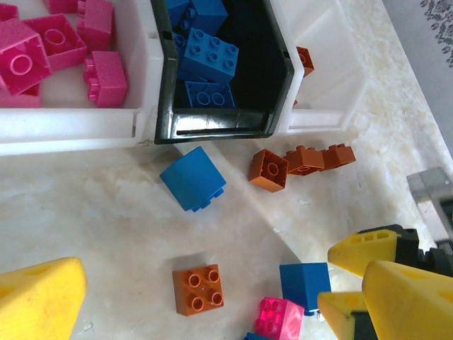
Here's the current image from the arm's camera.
(1) How far apart sideways are the gripper tips and the pink brick at [65, 46], and in what direction, in inches? Count right as positive.
Solution: -4.8
(2) From the jaws, how far left or right is the blue brick at [192, 178], in inches? Use signs: + is right.
Solution: -1.0
(3) how much distance between gripper fingers and the orange-brown lego at [199, 294]
(Unit: inches)
Solution: 4.9
(4) How far is the blue brick at [192, 178] from where the picture was taken, in inches?
Solution: 8.5
